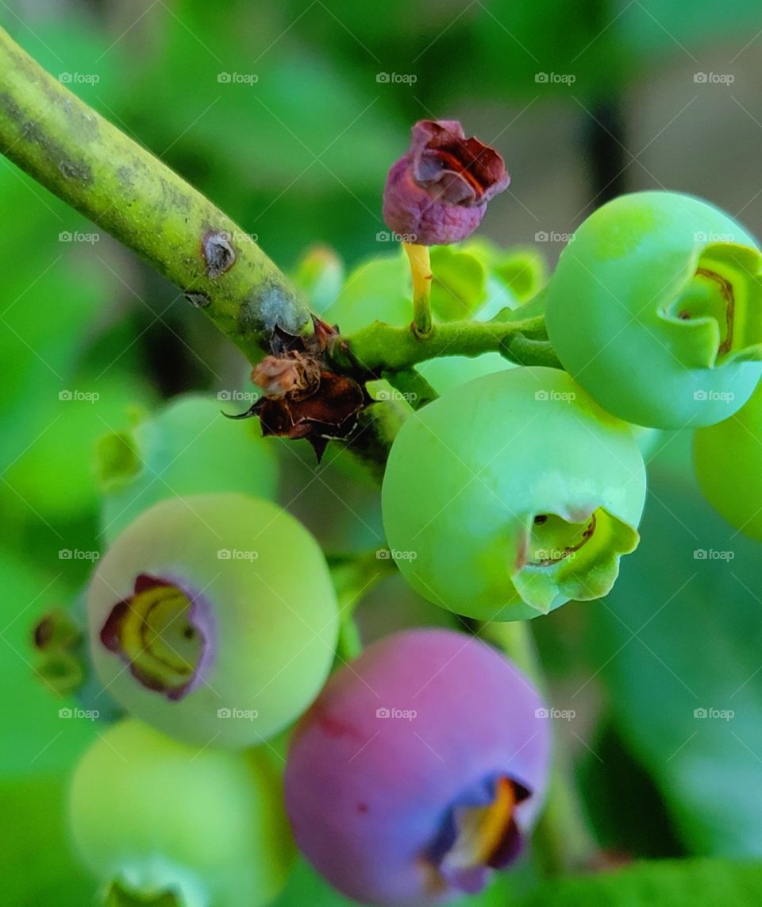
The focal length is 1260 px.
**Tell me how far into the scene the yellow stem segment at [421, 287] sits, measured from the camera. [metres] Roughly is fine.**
Approx. 0.05 m

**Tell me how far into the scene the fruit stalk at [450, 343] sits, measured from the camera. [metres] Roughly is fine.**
Approx. 0.06 m

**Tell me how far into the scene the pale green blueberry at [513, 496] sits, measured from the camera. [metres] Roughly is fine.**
Approx. 0.05 m

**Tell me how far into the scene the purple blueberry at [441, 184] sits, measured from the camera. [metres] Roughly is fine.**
Approx. 0.05 m

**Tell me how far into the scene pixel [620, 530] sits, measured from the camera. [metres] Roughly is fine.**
Approx. 0.05 m

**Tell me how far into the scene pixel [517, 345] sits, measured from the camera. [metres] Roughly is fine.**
Approx. 0.05 m

